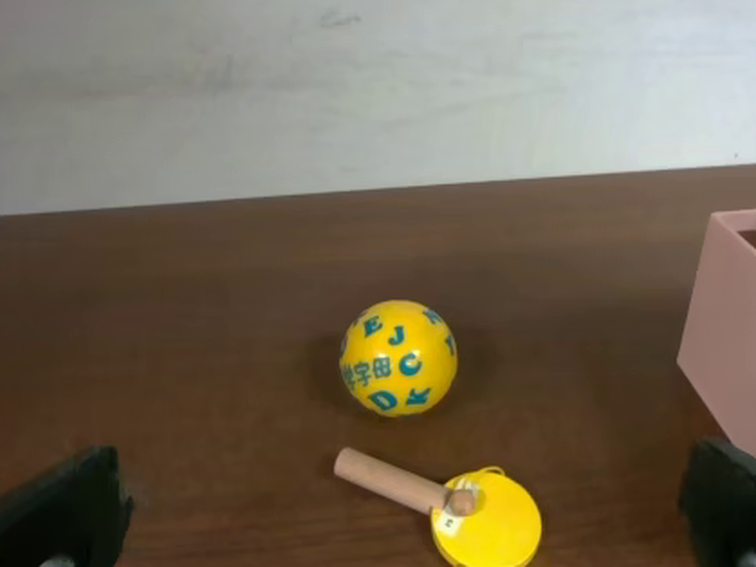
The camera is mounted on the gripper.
farther from lens, the disc at x=489, y=540 or the yellow lettered ball at x=397, y=347 = the yellow lettered ball
the wooden handle at x=421, y=495 distance to camera = 27.4 cm
the yellow lettered ball at x=397, y=347 width, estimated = 6.4 cm
the yellow lettered ball at x=397, y=347 to the disc at x=489, y=540 straight line = 10.8 cm
